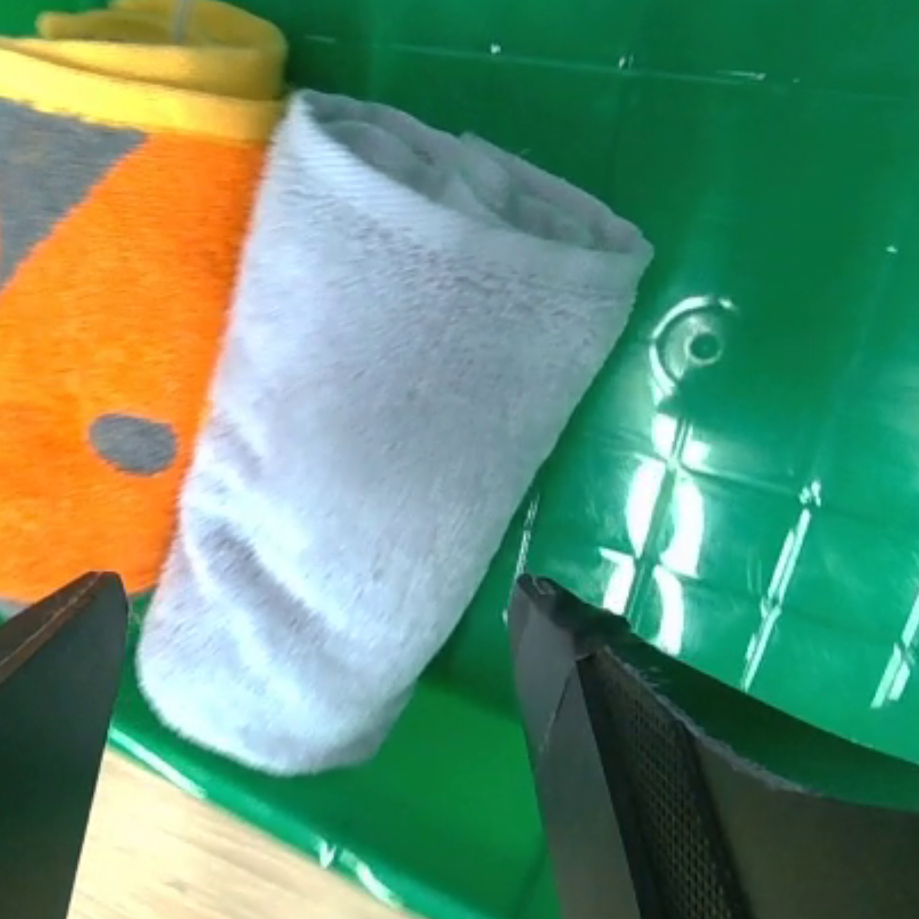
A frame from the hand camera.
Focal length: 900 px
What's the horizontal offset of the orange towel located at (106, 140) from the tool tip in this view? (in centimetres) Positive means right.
-4

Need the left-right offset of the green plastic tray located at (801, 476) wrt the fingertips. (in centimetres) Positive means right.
+10

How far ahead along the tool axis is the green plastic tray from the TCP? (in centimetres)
4

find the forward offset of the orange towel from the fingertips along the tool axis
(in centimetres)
7

